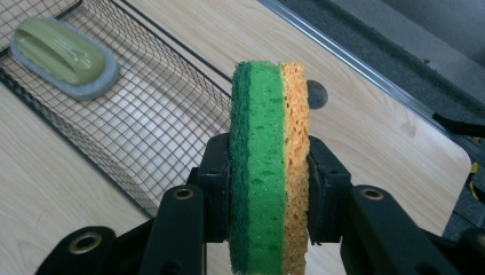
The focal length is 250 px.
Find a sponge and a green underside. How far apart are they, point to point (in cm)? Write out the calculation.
Sponge: pixel (268, 134), depth: about 7.9 cm
Green underside: pixel (257, 196), depth: about 7.5 cm
Difference across the image: about 1.9 cm
Depth difference = 7.9 - 7.5 = 0.4 cm
Distance = sqrt(difference across the image^2 + depth difference^2) = sqrt(1.9^2 + 0.4^2) = 1.9 cm
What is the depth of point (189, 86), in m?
0.356
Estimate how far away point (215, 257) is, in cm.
28.7
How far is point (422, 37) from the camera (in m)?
1.278
